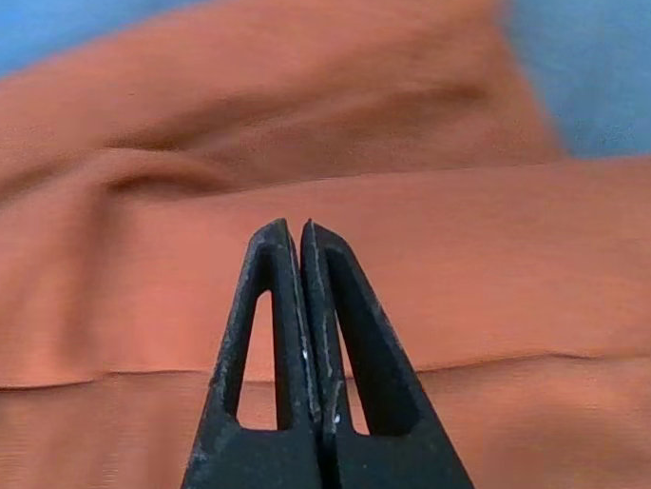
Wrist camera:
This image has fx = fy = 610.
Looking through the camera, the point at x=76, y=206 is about 13.7 cm away.
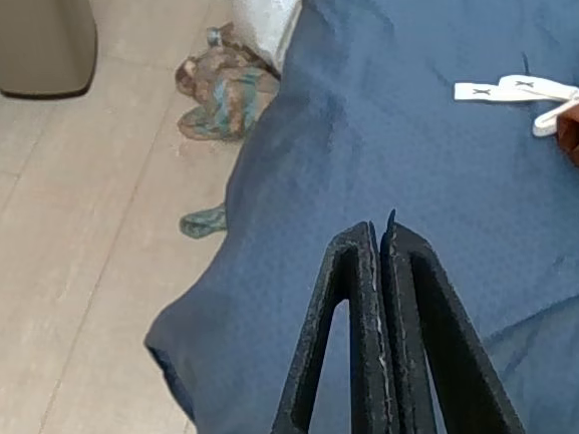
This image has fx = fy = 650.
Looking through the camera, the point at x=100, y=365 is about 101.7 cm away.
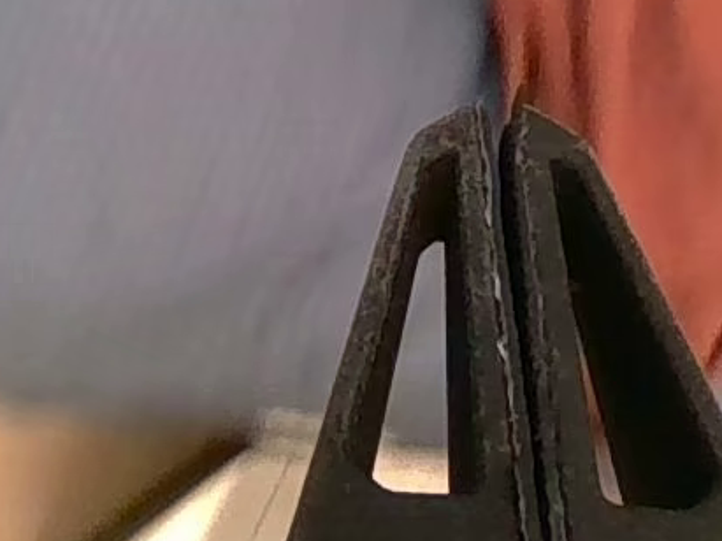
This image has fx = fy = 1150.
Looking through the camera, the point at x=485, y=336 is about 9.7 cm away.
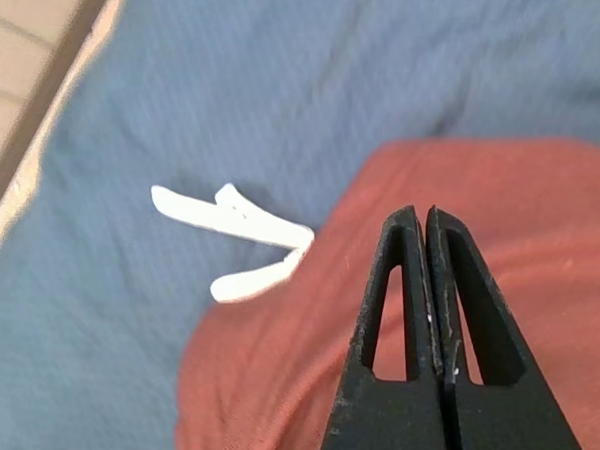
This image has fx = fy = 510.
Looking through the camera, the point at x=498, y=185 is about 20.6 cm away.
